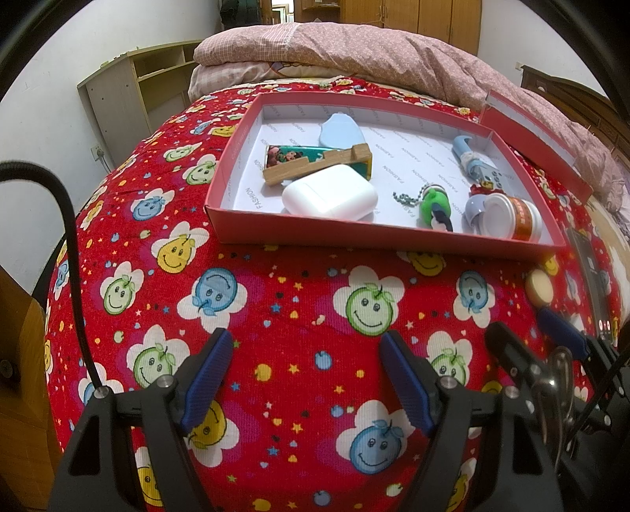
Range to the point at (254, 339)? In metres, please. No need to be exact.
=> 0.12 m from the camera.
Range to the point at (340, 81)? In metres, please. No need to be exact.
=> 0.38 m from the camera.
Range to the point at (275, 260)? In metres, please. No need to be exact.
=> 0.14 m from the camera.
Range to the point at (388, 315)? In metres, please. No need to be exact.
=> 0.12 m from the camera.
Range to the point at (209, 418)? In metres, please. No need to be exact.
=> 0.10 m from the camera.
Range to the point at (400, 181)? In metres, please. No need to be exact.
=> 0.17 m from the camera.
